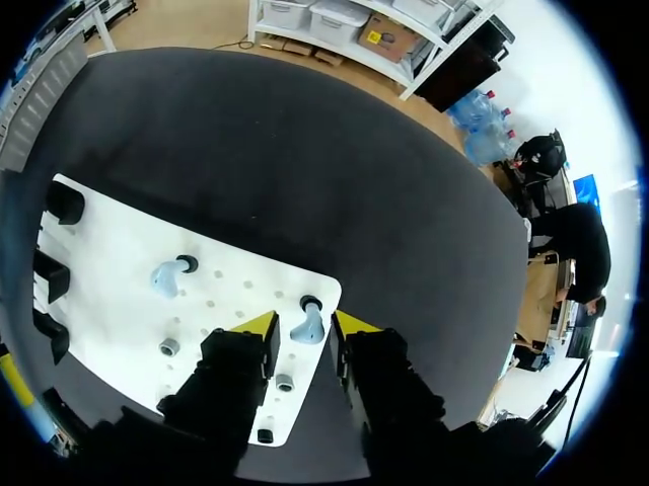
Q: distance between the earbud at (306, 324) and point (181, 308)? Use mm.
Around 81 millimetres.
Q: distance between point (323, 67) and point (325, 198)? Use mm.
Around 1372 millimetres.
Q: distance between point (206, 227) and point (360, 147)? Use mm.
Around 130 millimetres.
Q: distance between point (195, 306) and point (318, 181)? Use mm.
Around 117 millimetres.
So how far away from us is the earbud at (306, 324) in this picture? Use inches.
Around 3.9 inches.
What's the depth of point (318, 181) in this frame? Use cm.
Around 14.7 centimetres.
